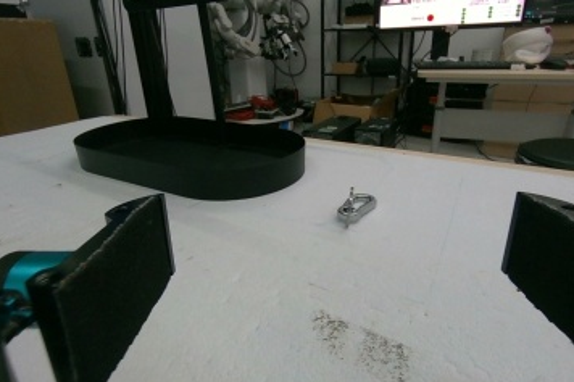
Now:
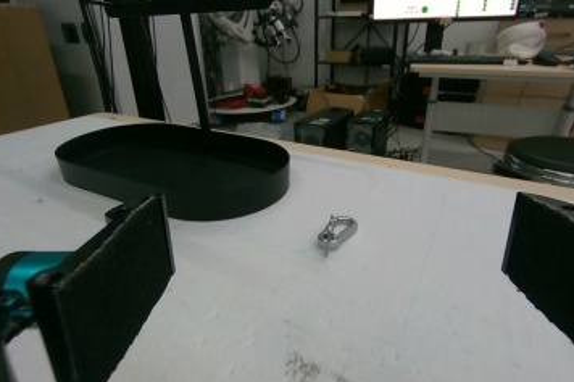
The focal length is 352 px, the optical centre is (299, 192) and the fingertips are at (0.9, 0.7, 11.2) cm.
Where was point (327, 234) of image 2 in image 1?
[347, 208]
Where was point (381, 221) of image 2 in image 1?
[400, 199]
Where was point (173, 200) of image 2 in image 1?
[190, 183]
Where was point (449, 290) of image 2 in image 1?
[474, 257]
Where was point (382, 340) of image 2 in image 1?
[410, 300]
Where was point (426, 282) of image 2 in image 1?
[450, 250]
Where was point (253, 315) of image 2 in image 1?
[277, 278]
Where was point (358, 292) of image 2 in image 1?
[382, 258]
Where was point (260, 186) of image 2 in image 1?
[276, 169]
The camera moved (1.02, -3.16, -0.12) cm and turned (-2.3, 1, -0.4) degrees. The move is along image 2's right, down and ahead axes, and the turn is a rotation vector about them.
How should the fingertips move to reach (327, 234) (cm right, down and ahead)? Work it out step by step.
Same point in image 1: (347, 208)
Lens distortion: small
With the camera's turn undone = (347, 208) rotated by (2.3, -1, 0.4) degrees = (341, 194)
Shift in y = 194 - 234 = -40 px
Pixels from centre = 194 - 192 = 2 px
Depth = (focal length * move down - pixels from centre * move ahead) / shift = (352 * (-3.16) - 2 * (-0.12)) / (-40) = (-1112.32 - (-0.24)) / (-40) = -1112.08 / (-40) = 27.8 cm
Right of the camera = (x - centre x) * depth / focal length = (327 - 299) * 27.8 / 352 = 2.2 cm
Down from the camera = (y - centre y) * depth / focal length = (234 - 192) * 27.8 / 352 = 3.3 cm
Offset = (right, down, depth) - fingertips = (2.2, 3.3, 27.8) - (0.9, 0.7, 11.2) = (1.3, 2.6, 16.6) cm
Would the fingertips close on that exact spot? no
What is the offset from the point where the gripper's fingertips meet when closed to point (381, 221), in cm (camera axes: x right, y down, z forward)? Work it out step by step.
Same point in image 1: (400, 199)
Lens distortion: small
With the camera's turn undone = (400, 199) rotated by (2.3, -1, 0.4) degrees = (393, 186)
Shift in y = 186 - 221 = -35 px
Pixels from centre = 186 - 192 = -6 px
Depth = (focal length * move down - pixels from centre * move ahead) / shift = (352 * (-3.16) - (-6) * (-0.12)) / (-35) = (-1112.32 - 0.72) / (-35) = -1113.04 / (-35) = 31.8 cm
Right of the camera = (x - centre x) * depth / focal length = (381 - 299) * 31.8 / 352 = 7.4 cm
Down from the camera = (y - centre y) * depth / focal length = (221 - 192) * 31.8 / 352 = 2.6 cm
Offset = (right, down, depth) - fingertips = (7.4, 2.6, 31.8) - (0.9, 0.7, 11.2) = (6.5, 1.9, 20.6) cm
Would the fingertips close on that exact spot? no
